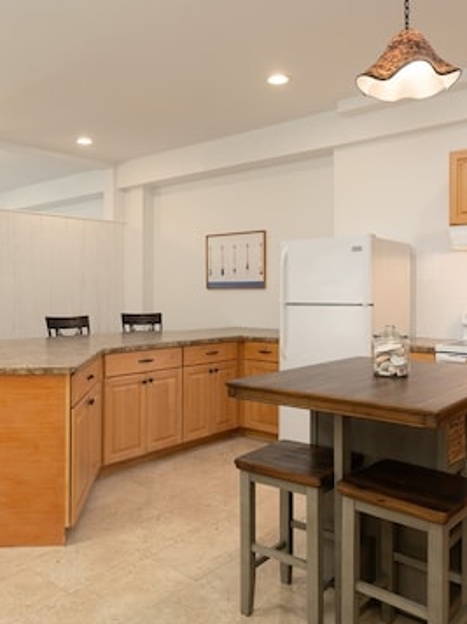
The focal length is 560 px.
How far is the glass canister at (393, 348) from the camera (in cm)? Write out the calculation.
Edge pixels: (390, 325), (390, 377)
Physical size: about 20.2 cm
Apparent size = 377 - 325 = 52 px
Distance from the camera = focal length * physical size / apparent size = 560 * 20.2 / 52 = 217.5 cm
